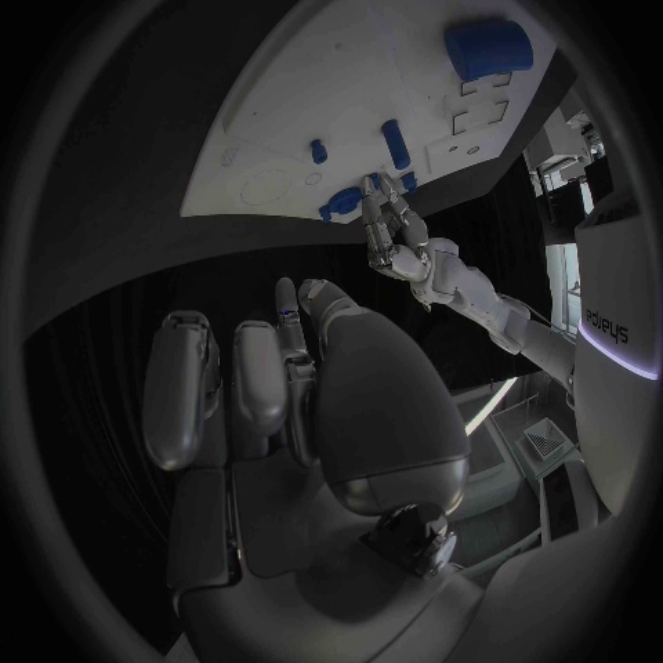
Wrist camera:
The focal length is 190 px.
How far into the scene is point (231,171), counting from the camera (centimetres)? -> about 13.5cm
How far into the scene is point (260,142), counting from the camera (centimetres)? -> about 10.6cm
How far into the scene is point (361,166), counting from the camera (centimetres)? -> about 20.4cm
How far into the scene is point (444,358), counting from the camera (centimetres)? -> about 122.3cm
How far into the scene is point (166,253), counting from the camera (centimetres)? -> about 19.9cm
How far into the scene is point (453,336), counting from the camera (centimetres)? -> about 115.7cm
